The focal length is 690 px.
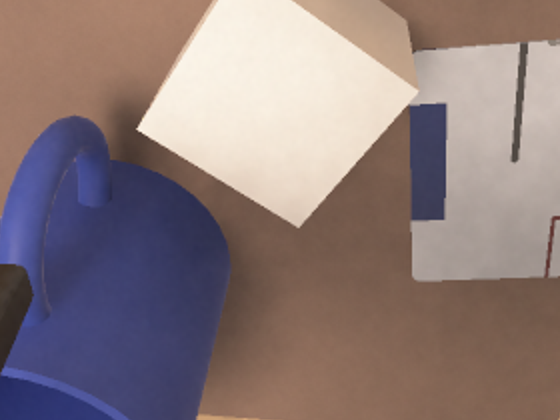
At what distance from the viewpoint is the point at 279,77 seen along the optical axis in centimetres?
15.6

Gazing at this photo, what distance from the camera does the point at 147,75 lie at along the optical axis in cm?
21.1

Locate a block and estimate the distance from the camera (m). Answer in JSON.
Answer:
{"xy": [285, 79], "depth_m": 0.156}

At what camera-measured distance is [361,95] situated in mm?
156

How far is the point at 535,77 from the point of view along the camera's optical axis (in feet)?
0.65

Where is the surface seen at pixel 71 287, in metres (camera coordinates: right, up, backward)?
(-0.054, -0.020, -0.178)

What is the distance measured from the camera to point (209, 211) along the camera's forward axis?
0.24 meters

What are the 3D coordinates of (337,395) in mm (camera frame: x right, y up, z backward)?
(24, -76, -283)

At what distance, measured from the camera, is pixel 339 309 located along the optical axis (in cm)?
25.7

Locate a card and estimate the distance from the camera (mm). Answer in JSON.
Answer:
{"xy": [501, 157], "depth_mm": 214}

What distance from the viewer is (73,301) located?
0.17 metres

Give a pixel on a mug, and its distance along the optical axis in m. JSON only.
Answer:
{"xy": [95, 347], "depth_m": 0.167}

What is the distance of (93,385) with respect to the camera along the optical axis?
15.9 centimetres
